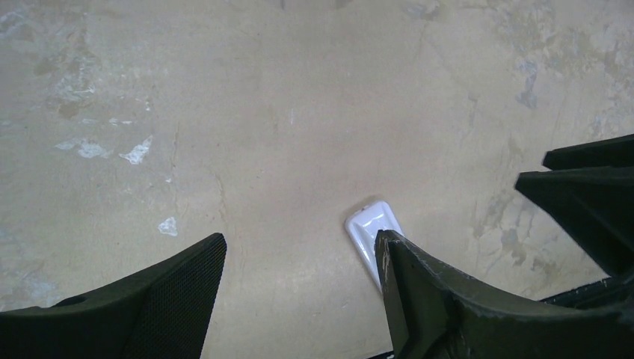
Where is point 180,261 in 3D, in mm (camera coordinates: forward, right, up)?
(105, -46, -26)

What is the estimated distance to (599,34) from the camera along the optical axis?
1.329 feet

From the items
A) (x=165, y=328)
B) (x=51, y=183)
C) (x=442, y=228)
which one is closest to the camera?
(x=165, y=328)

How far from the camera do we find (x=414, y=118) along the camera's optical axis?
0.34m

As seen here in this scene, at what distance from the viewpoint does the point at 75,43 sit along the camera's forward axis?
0.26 metres

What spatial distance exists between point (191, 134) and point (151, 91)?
4.9 centimetres

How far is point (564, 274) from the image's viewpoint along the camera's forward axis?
0.40 metres

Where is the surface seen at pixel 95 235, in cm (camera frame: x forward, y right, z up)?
(27.2, -19.4, -4.6)

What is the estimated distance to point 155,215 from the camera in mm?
284

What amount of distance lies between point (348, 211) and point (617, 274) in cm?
20.6

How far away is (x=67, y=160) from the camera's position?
0.27 m

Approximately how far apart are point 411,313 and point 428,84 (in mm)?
294

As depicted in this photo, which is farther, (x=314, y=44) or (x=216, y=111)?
(x=314, y=44)

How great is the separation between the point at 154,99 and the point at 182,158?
0.185 ft

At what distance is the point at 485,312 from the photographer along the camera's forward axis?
63mm

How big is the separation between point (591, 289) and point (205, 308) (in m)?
0.50

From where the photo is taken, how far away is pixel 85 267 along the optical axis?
0.27 m

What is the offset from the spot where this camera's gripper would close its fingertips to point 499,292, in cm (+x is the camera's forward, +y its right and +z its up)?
(-6.6, 5.4, -0.4)

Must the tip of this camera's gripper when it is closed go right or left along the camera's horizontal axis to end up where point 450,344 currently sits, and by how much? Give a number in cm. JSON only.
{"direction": "right", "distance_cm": 3.9}

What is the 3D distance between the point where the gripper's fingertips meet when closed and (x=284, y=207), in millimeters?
166

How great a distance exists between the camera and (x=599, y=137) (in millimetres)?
410

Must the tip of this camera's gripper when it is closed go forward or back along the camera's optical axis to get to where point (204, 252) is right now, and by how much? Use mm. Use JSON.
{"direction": "back", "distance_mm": 28}

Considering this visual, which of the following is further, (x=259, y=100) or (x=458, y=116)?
(x=458, y=116)

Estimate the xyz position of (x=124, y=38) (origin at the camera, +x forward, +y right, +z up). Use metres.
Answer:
(0.273, -0.170, 0.124)

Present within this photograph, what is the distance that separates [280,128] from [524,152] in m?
0.29

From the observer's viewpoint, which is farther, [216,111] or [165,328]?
[216,111]

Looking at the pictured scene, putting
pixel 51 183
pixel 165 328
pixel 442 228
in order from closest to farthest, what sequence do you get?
pixel 165 328 < pixel 51 183 < pixel 442 228
